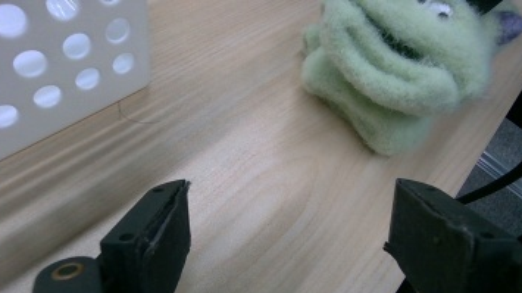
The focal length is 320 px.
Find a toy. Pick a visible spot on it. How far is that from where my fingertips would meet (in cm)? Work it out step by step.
Where the fingertips would meet: pixel (293, 198), depth ≈ 11.4 cm
Toy: pixel (397, 64), depth ≈ 12.7 cm
Ahead = object depth - fingertip depth = 12.7 - 11.4 = 1.3 cm
Right of the fingertips ≈ 4.3 cm
Down from the fingertips ≈ -5.3 cm
Distance = √(ahead² + right² + down²) = √(1.3² + 4.3² + (-5.3)²) = 6.9 cm
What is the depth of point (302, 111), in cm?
16.5
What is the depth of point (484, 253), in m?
0.062
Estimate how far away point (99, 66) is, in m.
0.118
